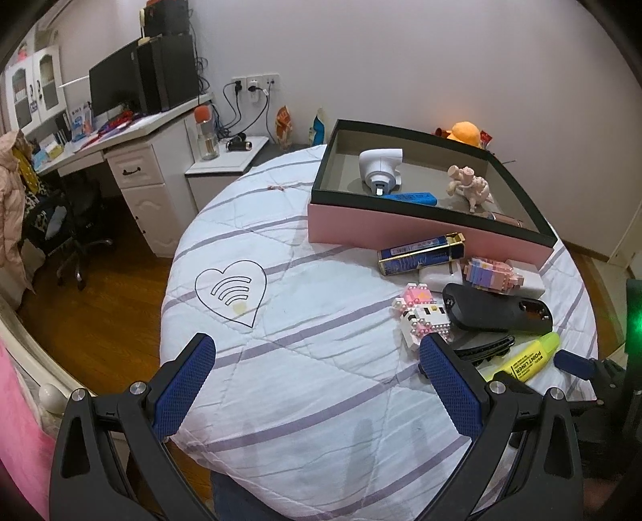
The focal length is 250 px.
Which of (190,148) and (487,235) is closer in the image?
(487,235)

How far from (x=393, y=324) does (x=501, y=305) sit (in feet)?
0.332

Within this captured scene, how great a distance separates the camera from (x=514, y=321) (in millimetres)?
156

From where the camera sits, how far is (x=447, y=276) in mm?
195

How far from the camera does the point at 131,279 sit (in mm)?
1087

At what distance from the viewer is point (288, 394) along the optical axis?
14.4 cm

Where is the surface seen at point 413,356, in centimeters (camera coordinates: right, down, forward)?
(7.2, 6.8, 16.2)

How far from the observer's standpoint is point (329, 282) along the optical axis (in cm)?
20.6

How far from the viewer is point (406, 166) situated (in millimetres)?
355

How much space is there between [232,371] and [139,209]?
1.124 metres

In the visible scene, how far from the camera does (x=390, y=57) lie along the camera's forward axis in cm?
77.6

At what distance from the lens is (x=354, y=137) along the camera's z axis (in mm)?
362

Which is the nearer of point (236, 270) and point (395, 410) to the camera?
point (395, 410)

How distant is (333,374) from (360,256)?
113 millimetres

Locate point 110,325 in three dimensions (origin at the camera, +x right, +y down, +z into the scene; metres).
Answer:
(-1.019, 0.309, 0.895)

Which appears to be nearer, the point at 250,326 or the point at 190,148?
the point at 250,326

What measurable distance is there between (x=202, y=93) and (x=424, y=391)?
142.4 centimetres

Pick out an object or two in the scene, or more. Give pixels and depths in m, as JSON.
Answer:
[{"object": "small figurine", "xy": [470, 186], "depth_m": 0.262}, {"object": "pink box", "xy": [421, 229], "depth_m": 0.205}]
